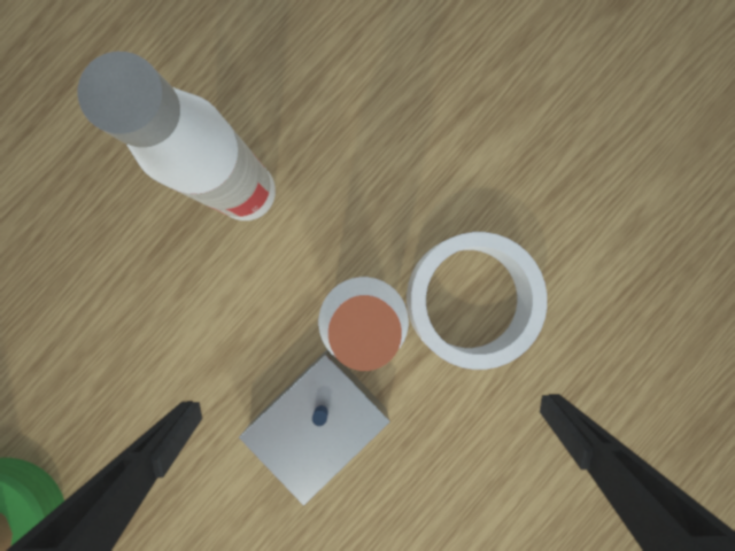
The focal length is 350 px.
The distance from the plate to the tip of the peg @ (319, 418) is 0.01 meters.
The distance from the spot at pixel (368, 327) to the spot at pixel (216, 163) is 0.11 meters.
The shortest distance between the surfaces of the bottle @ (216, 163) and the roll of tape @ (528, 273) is 0.12 meters.
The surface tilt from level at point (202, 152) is 71 degrees.
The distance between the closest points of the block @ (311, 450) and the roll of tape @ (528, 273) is 0.06 meters.
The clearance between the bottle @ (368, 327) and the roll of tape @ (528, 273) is 0.01 meters.
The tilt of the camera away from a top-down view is 2 degrees.
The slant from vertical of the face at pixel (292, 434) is 90 degrees.
